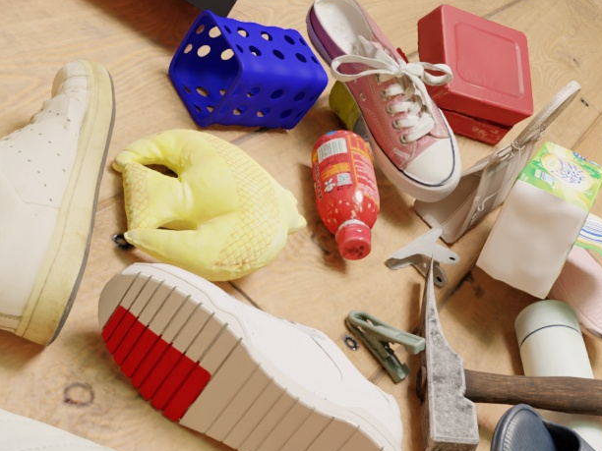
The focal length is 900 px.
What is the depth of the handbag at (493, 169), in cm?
99.8
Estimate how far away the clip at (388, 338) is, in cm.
78.6
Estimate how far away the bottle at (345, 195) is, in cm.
86.1
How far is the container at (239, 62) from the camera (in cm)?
87.4
